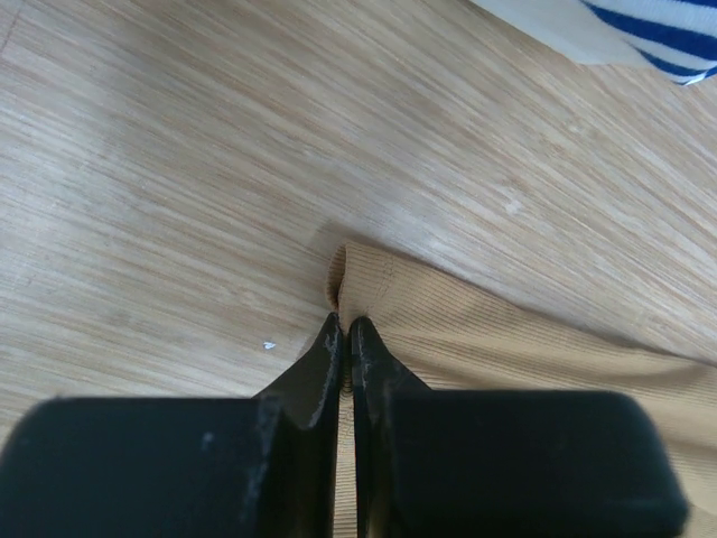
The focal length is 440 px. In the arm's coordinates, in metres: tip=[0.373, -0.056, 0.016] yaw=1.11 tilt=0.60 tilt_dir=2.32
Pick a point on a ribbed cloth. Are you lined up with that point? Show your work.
Ribbed cloth: pixel (462, 336)
Where the gripper would land if lowered vertically: (346, 320)
Offset right in the picture ~ 0.044 m
Offset up in the picture ~ -0.010 m
Picture right, in the arm's axes = (cos(yaw), sin(yaw)) = (cos(1.11), sin(1.11)) = (0.445, 0.896)
Picture up, in the arm's axes = (-sin(yaw), cos(yaw)) = (-0.896, 0.445)
Move = offset right * picture right + offset up * picture up = 0.044 * (0.445, 0.896) + (-0.010) * (-0.896, 0.445) = (0.029, 0.035) m
Target = tip + move = (0.373, -0.056) + (0.029, 0.035) = (0.402, -0.021) m
Length of the move = sqrt(0.029**2 + 0.035**2) = 0.045 m
Lined up (within 0.02 m)? 0.045 >= 0.02, so no
